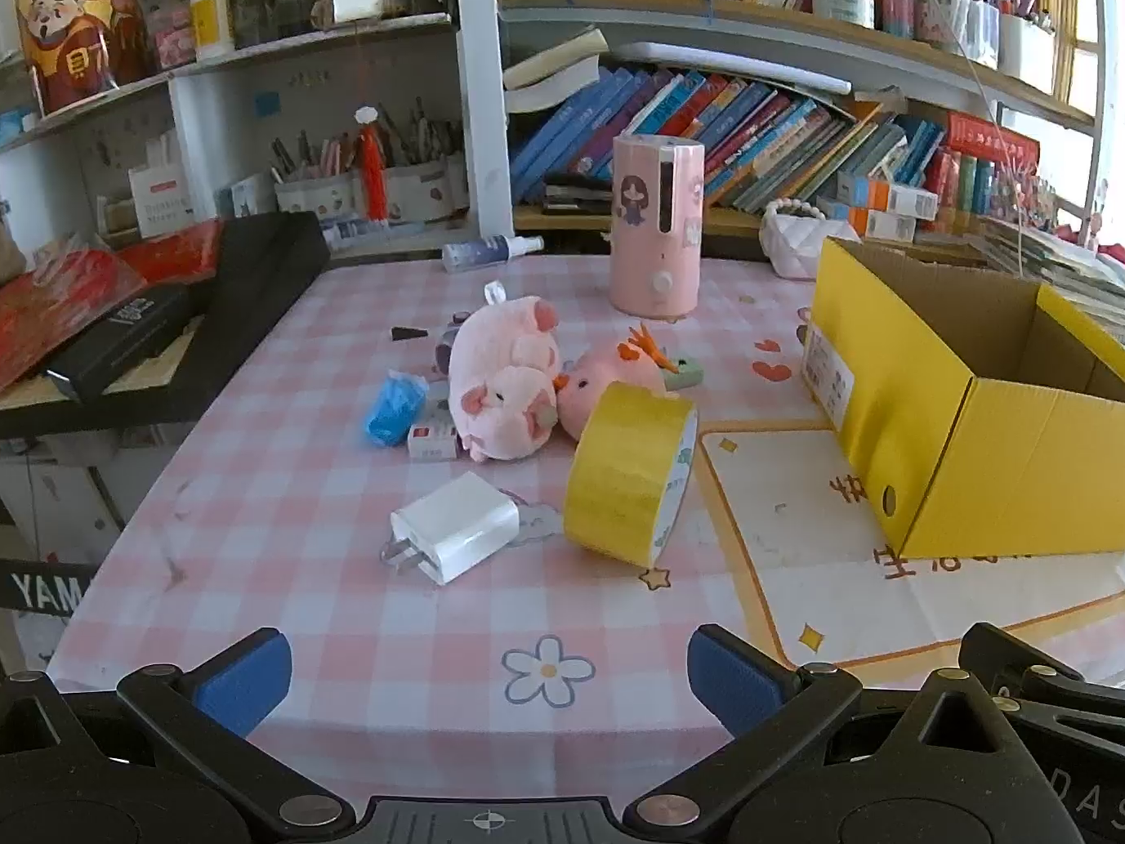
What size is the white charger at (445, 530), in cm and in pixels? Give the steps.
Actual size ≈ 6.7 cm
Opposite edges: (394, 564), (503, 493)
Size in the image = √((503 − 394)² + (564 − 493)²) = 130 px
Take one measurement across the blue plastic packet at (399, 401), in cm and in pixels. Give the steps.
Actual size ≈ 5.0 cm
Opposite edges: (378, 445), (413, 375)
Size in the image = √((413 − 378)² + (445 − 375)²) = 78 px
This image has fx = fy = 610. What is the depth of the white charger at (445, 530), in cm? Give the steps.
Depth = focal length × actual size ÷ size in the image = 610 × 6.7 ÷ 130 = 31.4 cm
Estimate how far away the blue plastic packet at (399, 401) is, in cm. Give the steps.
Depth = focal length × actual size ÷ size in the image = 610 × 5.0 ÷ 78 = 39.1 cm
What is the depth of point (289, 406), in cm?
44.7
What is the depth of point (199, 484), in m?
0.376
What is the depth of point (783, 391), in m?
0.425
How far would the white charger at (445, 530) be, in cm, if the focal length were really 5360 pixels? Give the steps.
Depth = focal length × actual size ÷ size in the image = 5360 × 6.7 ÷ 130 = 276.2 cm
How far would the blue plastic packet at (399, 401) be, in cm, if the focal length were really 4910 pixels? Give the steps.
Depth = focal length × actual size ÷ size in the image = 4910 × 5.0 ÷ 78 = 314.7 cm
